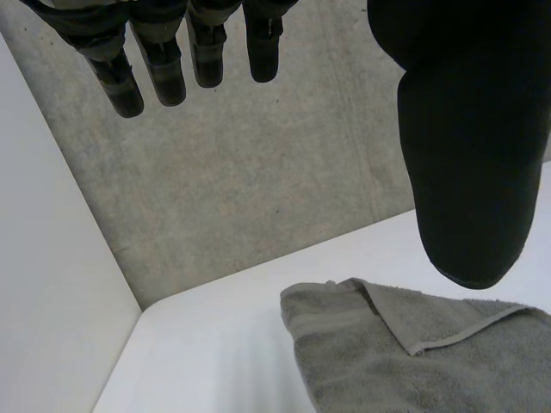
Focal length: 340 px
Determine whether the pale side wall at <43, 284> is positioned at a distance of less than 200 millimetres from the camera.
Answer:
no
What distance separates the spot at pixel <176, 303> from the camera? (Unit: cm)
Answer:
71
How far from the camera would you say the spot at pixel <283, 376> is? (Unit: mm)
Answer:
410
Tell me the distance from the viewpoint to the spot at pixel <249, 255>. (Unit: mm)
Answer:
747
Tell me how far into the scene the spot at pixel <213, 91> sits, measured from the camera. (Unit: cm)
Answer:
65
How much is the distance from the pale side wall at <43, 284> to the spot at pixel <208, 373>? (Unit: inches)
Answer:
11
